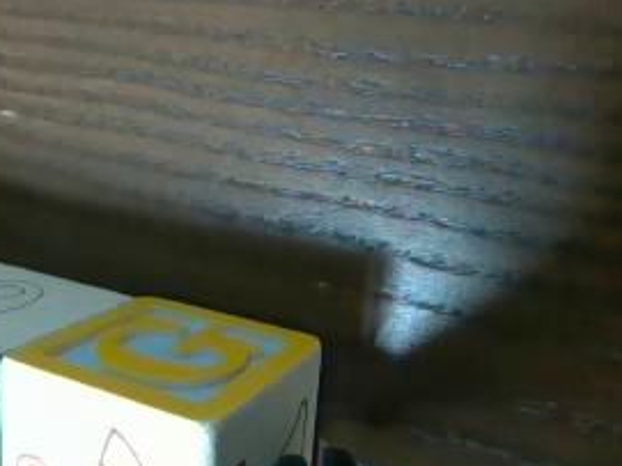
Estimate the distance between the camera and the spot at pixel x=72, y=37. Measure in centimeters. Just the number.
11.1
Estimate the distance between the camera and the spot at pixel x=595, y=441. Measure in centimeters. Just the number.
9.1
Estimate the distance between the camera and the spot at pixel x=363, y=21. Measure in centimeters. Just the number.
9.3
